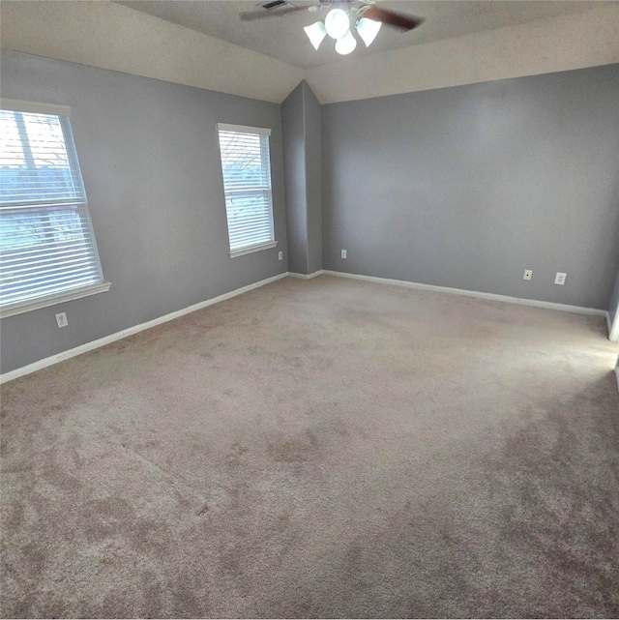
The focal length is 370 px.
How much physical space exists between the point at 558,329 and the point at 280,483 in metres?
3.01

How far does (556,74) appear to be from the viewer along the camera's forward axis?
336 cm

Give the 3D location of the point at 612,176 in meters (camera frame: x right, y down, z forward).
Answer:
(2.76, -1.22, 3.36)

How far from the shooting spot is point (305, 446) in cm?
202

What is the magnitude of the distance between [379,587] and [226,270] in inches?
142

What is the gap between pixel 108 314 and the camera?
130 inches

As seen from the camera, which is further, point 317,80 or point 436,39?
point 317,80

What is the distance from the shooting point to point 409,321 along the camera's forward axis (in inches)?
144

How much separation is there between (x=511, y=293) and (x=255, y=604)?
393 cm

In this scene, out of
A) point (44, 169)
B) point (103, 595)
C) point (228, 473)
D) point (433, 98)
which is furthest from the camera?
point (433, 98)

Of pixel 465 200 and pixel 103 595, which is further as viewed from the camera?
pixel 465 200

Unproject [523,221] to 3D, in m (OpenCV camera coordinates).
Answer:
(2.23, -0.93, 3.84)

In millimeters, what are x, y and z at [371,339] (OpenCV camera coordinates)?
(554, 266, 3277)

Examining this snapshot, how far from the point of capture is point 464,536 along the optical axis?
1500mm

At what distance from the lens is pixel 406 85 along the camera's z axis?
13.1 ft

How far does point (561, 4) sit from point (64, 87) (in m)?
3.62

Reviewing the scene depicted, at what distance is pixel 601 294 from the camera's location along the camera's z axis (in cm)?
366

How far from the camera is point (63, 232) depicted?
288cm

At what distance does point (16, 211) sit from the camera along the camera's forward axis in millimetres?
2588

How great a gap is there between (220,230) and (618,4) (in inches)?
150

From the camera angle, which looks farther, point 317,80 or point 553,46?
point 317,80

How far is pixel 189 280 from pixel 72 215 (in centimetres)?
129

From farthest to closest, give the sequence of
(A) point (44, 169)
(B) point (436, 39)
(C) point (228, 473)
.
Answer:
(B) point (436, 39), (A) point (44, 169), (C) point (228, 473)
